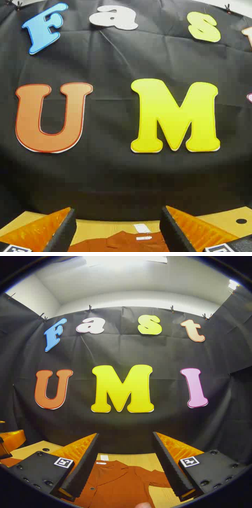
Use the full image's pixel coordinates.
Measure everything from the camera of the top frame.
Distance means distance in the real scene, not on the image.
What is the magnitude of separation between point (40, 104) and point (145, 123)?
0.408m

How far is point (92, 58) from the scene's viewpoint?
0.664 metres

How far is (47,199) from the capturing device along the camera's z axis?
595 millimetres

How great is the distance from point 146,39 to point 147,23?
12.9cm

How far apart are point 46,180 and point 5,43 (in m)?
0.777

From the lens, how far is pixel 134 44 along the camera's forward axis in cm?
67.1

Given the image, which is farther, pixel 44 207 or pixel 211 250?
pixel 44 207

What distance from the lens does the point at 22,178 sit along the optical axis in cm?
58.2

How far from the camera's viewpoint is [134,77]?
2.110ft

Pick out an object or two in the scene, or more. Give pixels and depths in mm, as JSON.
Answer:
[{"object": "black cloth wall", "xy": [122, 173], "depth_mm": 587}]

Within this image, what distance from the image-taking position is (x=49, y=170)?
57.8 centimetres

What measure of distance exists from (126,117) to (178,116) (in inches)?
7.41

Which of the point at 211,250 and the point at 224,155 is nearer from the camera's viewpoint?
the point at 211,250

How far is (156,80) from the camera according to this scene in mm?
639

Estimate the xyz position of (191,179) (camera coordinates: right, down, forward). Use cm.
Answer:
(25.1, 22.6, 60.0)

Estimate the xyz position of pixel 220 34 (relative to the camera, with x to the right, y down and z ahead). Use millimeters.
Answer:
(509, -570, 722)

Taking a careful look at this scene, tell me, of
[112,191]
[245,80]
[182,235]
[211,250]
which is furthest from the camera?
[245,80]

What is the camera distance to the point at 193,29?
2.339 feet
